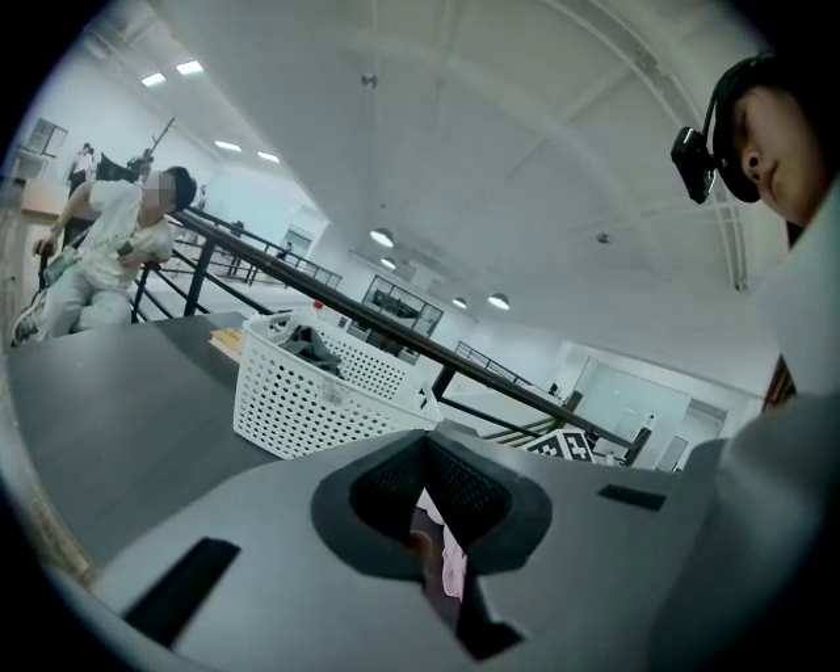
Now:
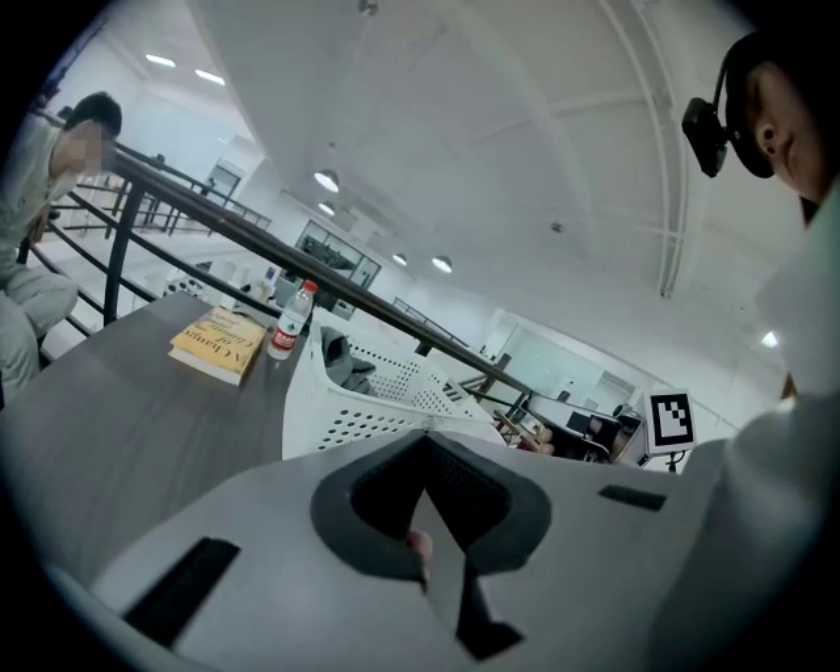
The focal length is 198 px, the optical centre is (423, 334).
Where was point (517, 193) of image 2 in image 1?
[558, 216]
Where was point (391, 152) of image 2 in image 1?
[434, 204]
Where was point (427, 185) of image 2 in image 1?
[472, 228]
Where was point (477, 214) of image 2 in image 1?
[525, 246]
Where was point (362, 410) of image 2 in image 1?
[267, 353]
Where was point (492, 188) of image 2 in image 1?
[533, 217]
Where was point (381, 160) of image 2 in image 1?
[427, 213]
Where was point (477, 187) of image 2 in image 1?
[518, 219]
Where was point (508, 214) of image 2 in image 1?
[555, 239]
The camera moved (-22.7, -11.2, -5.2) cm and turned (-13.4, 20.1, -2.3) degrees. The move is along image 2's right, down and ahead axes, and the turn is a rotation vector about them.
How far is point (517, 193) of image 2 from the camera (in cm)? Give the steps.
Match in image 1: (558, 216)
Lens distortion: too large to triangulate
Depth: about 269.0 cm
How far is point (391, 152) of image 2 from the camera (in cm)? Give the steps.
Match in image 1: (434, 204)
Lens distortion: too large to triangulate
Depth: about 295.7 cm
